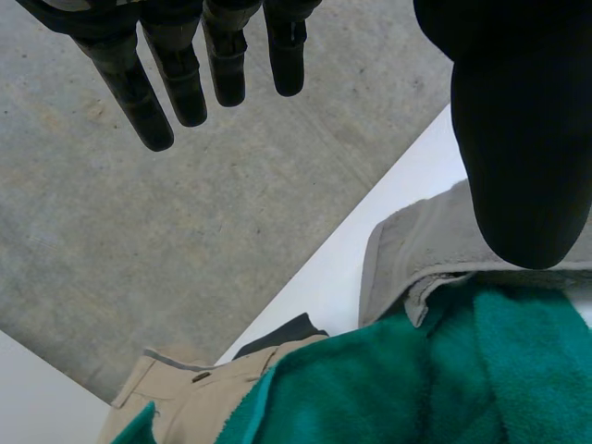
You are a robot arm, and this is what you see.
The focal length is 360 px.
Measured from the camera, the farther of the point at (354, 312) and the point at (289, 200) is the point at (289, 200).
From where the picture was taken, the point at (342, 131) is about 0.66 m away.
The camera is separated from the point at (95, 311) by 0.56 m.
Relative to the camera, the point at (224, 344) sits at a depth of 0.62 m.
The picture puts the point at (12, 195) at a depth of 0.52 m.
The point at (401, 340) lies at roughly 0.27 m from the camera.
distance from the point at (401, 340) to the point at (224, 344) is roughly 0.42 m
